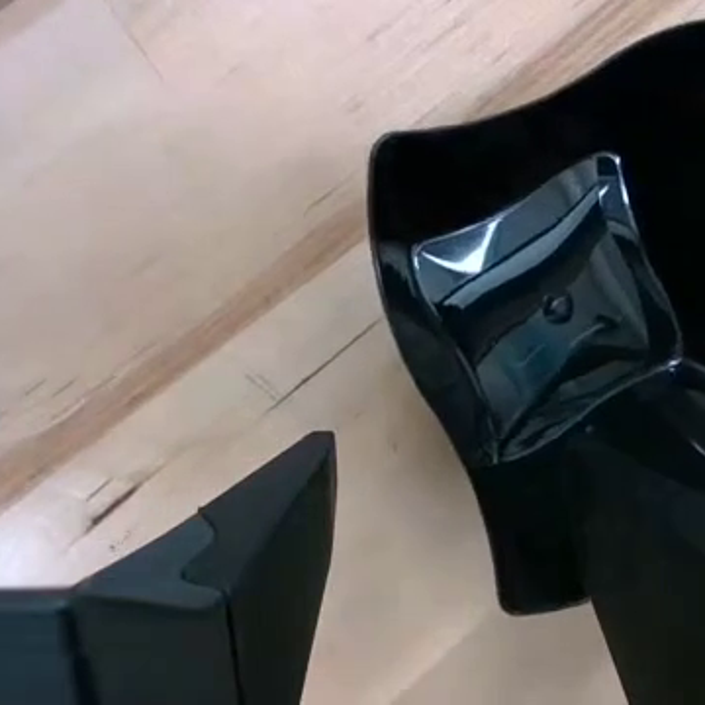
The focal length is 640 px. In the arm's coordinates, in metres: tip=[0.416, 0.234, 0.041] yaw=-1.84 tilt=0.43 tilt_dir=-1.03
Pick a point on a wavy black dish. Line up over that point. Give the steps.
Wavy black dish: pixel (617, 294)
Spot straight below the gripper: (409, 440)
Gap right in the picture ~ 0.040 m
Gap up in the picture ~ 0.032 m
Picture right, in the arm's axes = (cos(yaw), sin(yaw)) = (cos(-1.84), sin(-1.84)) = (-0.266, -0.964)
Picture up, in the arm's axes = (-sin(yaw), cos(yaw)) = (0.964, -0.266)
Move = gap right * picture right + gap up * picture up = 0.040 * (-0.266, -0.964) + 0.032 * (0.964, -0.266) = (0.020, -0.047) m
Goal = tip + move = (0.416, 0.234) + (0.020, -0.047) = (0.436, 0.187) m
Distance to move = sqrt(0.020**2 + (-0.047)**2) = 0.051 m
Lined up already (within 0.02 m)? 0.051 >= 0.02, so no
